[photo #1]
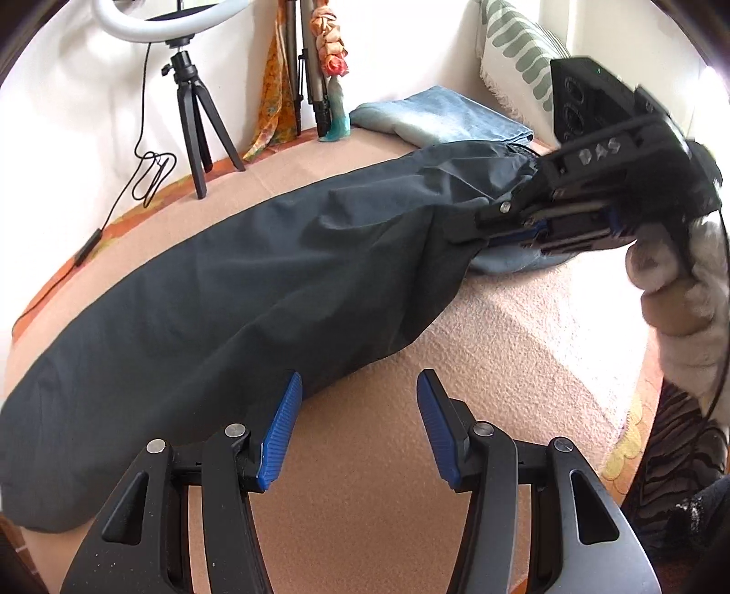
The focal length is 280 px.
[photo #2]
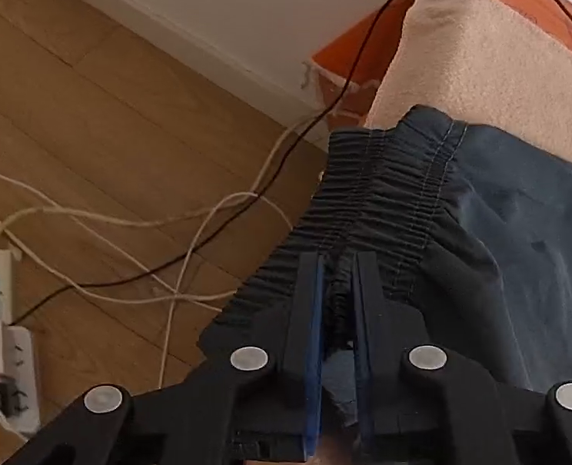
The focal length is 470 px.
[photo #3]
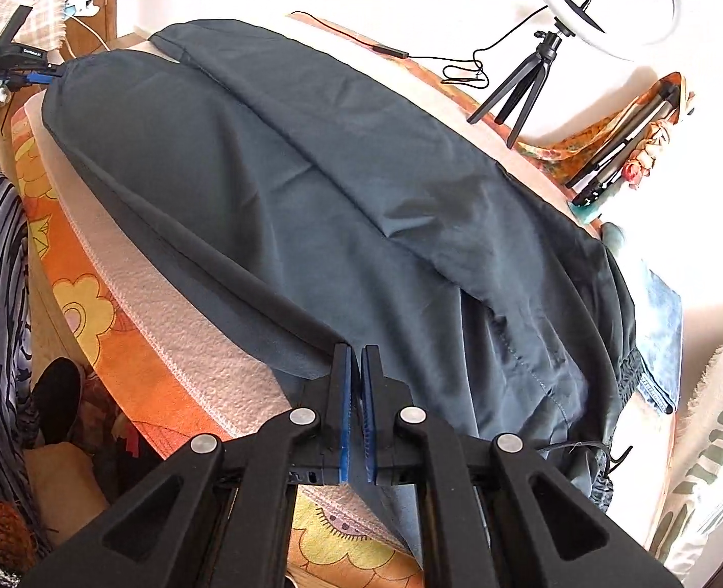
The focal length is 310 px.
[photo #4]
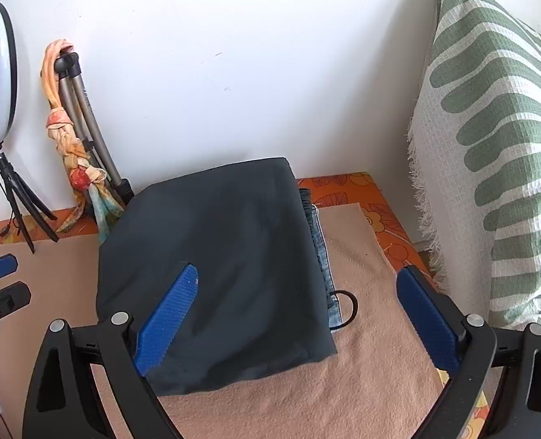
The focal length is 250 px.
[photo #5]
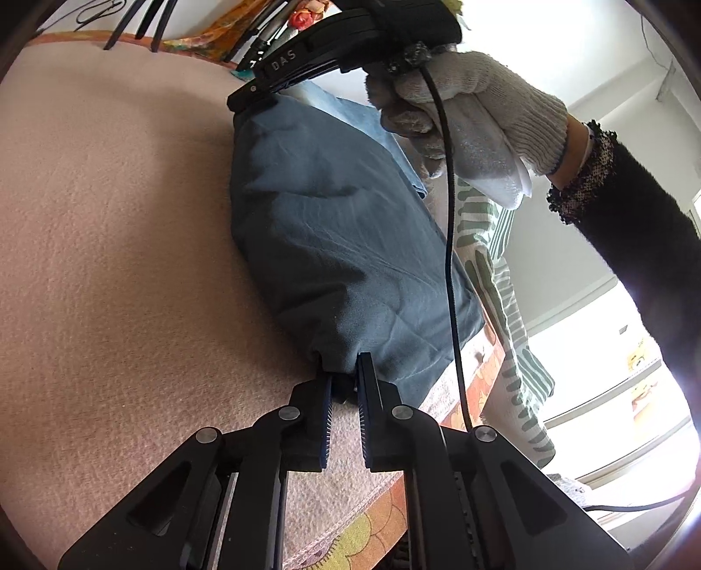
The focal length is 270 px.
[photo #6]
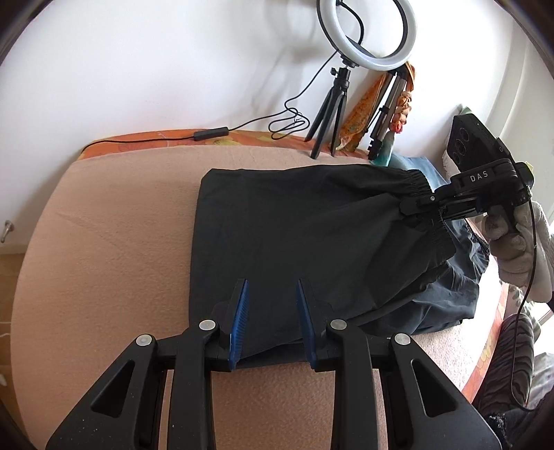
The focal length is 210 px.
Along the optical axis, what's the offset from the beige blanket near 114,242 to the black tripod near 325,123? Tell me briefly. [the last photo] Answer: Estimated 208 millimetres.
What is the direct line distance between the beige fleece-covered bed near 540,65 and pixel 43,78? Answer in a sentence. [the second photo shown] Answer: It's about 554 millimetres.
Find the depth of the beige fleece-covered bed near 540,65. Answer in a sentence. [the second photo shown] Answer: Its depth is about 244 millimetres.
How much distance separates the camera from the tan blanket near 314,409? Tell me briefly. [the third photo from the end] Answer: 212 millimetres or so.
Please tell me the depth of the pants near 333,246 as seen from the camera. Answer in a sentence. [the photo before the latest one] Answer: It's roughly 152 millimetres from the lens.
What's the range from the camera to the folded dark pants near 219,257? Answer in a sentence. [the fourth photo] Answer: The folded dark pants near 219,257 sit about 259 millimetres away.
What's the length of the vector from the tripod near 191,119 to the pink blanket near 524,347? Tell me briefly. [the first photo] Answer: 418 millimetres or so.
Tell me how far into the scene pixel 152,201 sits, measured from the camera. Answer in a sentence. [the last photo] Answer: I'd say 222 millimetres.
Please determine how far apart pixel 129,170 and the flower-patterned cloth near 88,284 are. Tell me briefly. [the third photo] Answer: Estimated: 110 millimetres.
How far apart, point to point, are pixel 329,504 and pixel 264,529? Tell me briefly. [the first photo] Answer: Somewhere around 40 millimetres.
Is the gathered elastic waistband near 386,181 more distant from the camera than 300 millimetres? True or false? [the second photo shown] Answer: False
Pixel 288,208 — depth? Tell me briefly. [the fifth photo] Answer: Roughly 152 millimetres from the viewpoint.
